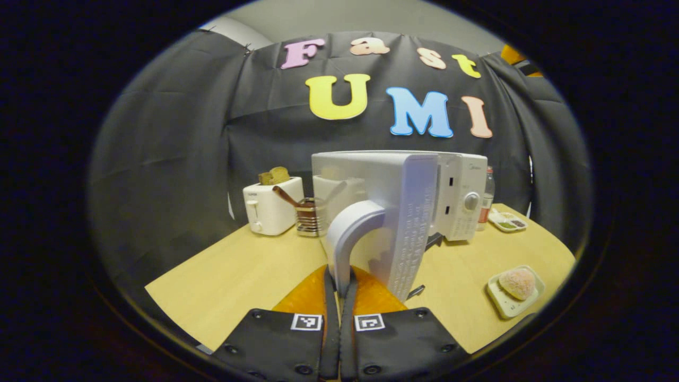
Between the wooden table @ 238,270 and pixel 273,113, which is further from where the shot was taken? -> pixel 273,113
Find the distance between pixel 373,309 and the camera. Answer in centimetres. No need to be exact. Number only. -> 7
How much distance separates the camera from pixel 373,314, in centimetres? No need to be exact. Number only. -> 7
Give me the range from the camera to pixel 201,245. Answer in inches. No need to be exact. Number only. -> 24
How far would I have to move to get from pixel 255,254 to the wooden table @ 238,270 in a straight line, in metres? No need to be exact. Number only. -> 0.08
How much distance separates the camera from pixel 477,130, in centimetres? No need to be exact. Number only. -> 71
